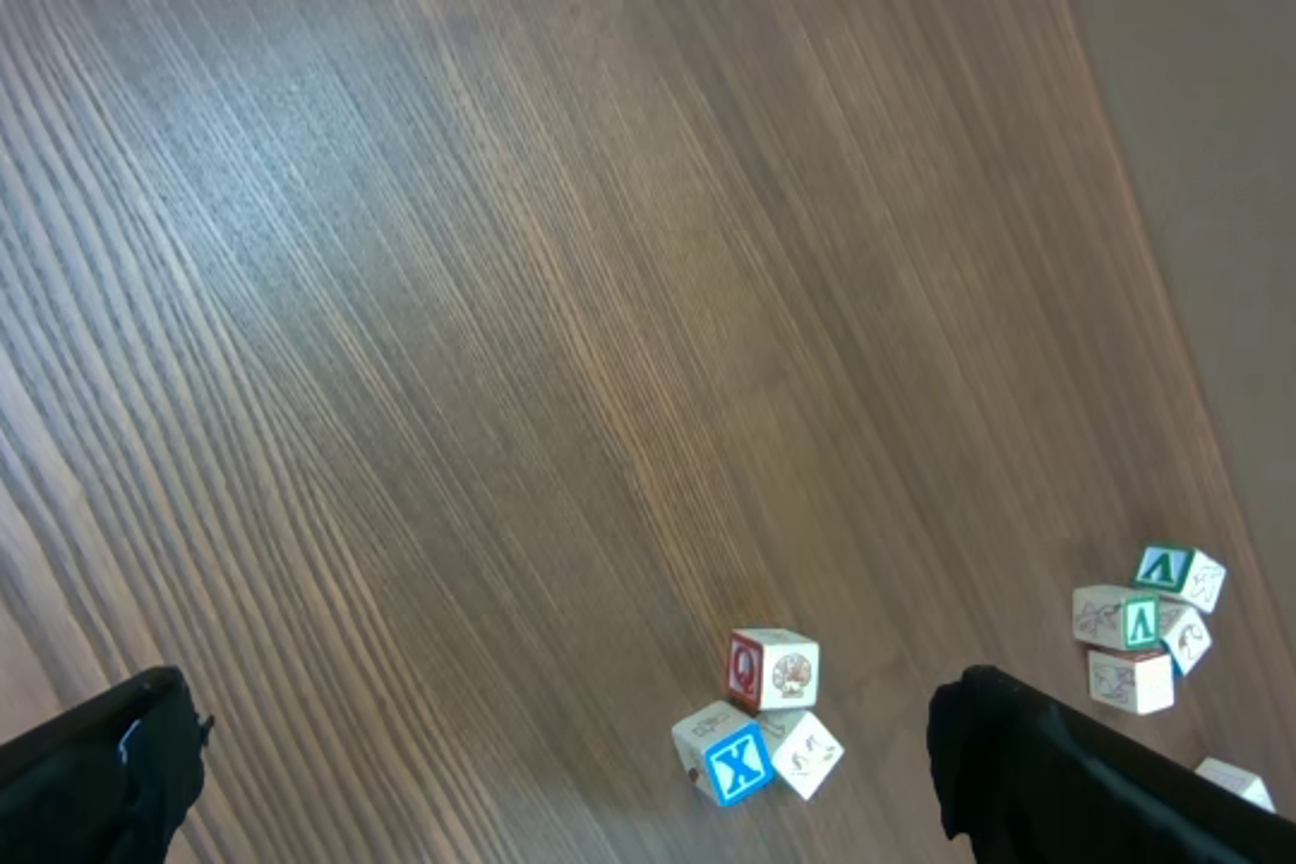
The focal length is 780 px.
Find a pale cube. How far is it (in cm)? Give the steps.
Position in the image: (802, 745)
Edge pixels: (775, 766), (818, 723)
Size in pixels = √((818 − 775)² + (766 − 723)²) = 61 px
Physical size ≈ 2.8 cm
Depth = focal length × physical size / size in pixels = 780 × 2.8 / 61 = 35.8 cm
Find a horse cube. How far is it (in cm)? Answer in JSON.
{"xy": [723, 752], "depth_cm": 34.1}
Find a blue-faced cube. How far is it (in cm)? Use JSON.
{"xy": [1182, 572], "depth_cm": 45.3}
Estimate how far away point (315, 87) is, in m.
0.31
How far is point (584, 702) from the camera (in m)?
0.35
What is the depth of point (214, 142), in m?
0.30
